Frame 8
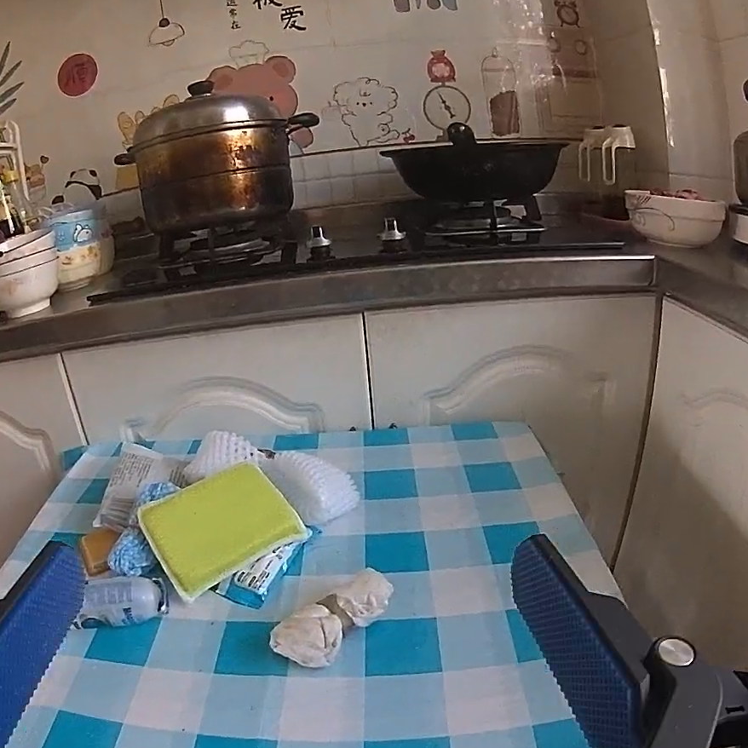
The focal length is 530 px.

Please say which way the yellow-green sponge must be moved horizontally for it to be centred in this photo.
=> Right.
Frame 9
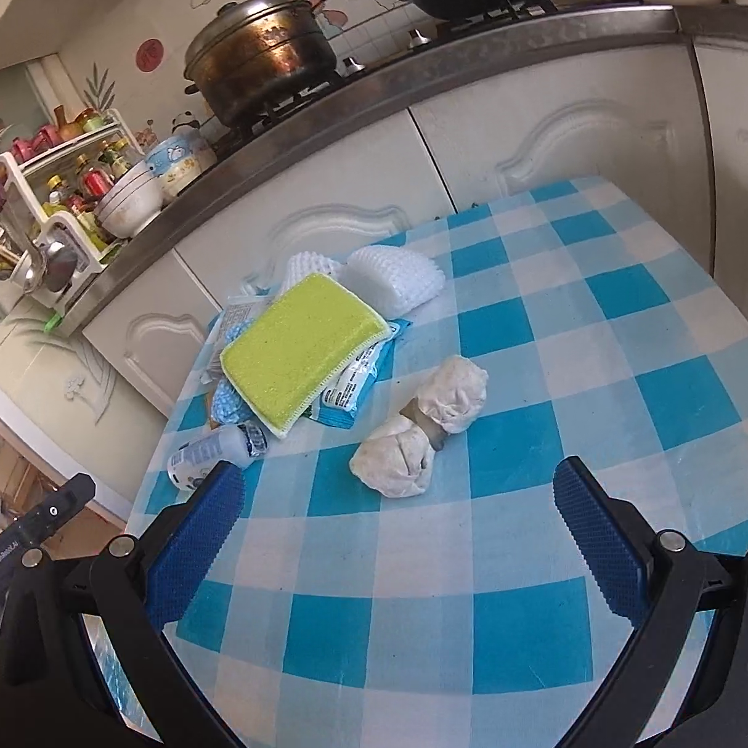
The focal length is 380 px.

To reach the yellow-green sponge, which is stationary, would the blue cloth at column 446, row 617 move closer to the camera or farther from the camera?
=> Farther.
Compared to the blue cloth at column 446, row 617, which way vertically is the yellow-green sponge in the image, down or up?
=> Up.
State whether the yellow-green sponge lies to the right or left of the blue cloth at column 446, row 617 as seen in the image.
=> Left.
